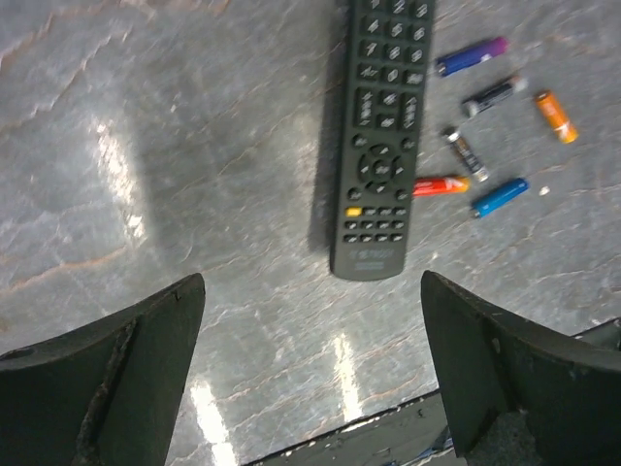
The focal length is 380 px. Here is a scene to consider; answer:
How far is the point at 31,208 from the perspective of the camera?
184mm

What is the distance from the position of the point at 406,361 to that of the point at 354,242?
0.131 meters

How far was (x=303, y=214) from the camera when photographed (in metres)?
0.228

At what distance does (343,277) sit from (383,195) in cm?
5.2

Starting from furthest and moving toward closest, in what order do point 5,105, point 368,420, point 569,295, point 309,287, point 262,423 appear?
1. point 569,295
2. point 368,420
3. point 262,423
4. point 309,287
5. point 5,105

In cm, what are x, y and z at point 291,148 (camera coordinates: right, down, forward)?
(-1.4, -4.8, 21.3)

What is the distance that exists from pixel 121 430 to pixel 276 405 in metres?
0.198

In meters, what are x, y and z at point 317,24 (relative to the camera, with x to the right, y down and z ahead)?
(0.001, -0.109, 0.196)

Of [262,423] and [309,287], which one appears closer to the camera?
[309,287]

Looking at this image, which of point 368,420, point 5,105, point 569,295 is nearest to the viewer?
point 5,105

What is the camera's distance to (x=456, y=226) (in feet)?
0.870

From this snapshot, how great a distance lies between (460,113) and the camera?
23.8 centimetres

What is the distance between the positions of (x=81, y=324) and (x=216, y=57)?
0.161 meters

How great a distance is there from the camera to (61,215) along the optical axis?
0.619 ft

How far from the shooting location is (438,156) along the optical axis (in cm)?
24.3

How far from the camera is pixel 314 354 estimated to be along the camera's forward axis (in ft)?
0.866

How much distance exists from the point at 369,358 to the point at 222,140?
0.185 m

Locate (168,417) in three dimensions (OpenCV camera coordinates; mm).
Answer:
(-45, 55, 113)

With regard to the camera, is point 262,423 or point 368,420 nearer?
point 262,423

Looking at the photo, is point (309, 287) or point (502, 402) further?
point (309, 287)

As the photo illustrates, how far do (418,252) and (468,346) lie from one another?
0.160 metres

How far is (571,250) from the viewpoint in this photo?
0.310 meters

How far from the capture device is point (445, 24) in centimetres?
21.7
